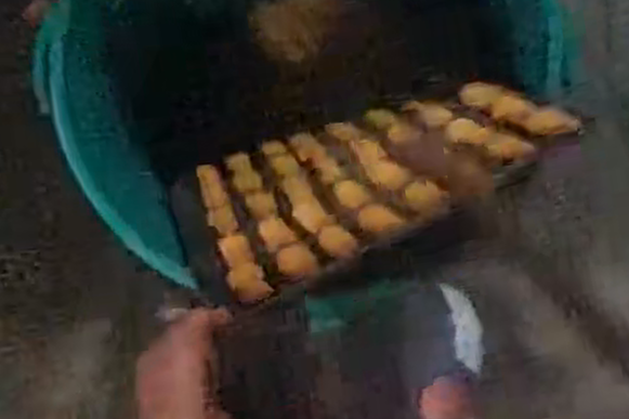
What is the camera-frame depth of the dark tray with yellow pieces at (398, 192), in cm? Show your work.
Edge pixels: (188, 254), (577, 116)
Actual size parallel to the image plane ≈ 38.8 cm
Size in pixels = √((577 - 188)² + (254 - 116)²) = 413 px
Focal length ≈ 860 px
Distance = focal length · actual size / size in pixels = 860 · 38.8 / 413 = 80.8 cm
